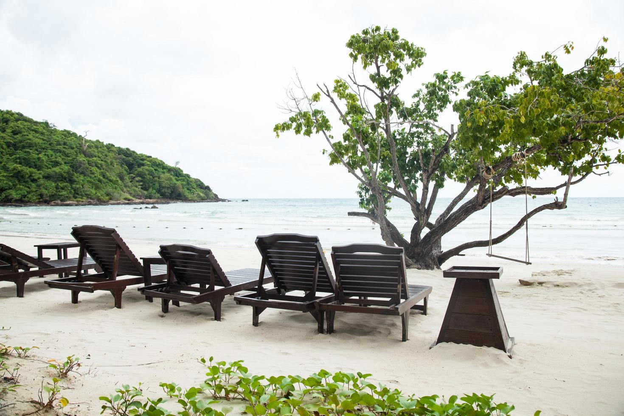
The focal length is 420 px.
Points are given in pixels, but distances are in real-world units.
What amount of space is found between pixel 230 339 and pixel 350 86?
21.1 feet

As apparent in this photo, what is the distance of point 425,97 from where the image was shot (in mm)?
9766

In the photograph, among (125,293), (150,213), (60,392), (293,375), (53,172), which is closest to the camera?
(60,392)

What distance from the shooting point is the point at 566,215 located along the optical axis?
3841 centimetres

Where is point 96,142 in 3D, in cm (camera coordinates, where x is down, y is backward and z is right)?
(-1173, -7562, -3860)

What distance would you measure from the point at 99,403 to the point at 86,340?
5.87ft

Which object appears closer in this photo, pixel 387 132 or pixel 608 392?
pixel 608 392

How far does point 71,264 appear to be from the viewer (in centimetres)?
689

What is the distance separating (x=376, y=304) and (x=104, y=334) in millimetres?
2832

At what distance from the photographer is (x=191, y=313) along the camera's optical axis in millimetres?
5328

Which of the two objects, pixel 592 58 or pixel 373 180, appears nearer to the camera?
pixel 592 58

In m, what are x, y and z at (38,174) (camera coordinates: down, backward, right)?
(-4.54, -57.56, -37.18)

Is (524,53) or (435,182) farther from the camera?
(435,182)

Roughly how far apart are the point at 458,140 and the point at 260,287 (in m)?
5.24

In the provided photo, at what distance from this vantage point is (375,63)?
8.64 metres

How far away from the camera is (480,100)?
6.88m

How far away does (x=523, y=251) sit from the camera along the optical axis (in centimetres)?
1581

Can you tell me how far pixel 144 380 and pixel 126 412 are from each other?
2.26 feet

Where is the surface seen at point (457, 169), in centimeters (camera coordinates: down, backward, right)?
(-87, -948, 326)

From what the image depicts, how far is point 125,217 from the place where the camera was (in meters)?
38.6

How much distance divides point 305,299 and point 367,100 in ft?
18.8

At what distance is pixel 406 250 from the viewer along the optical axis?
9.91 meters

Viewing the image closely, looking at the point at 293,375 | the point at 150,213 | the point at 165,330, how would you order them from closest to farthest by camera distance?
the point at 293,375 → the point at 165,330 → the point at 150,213
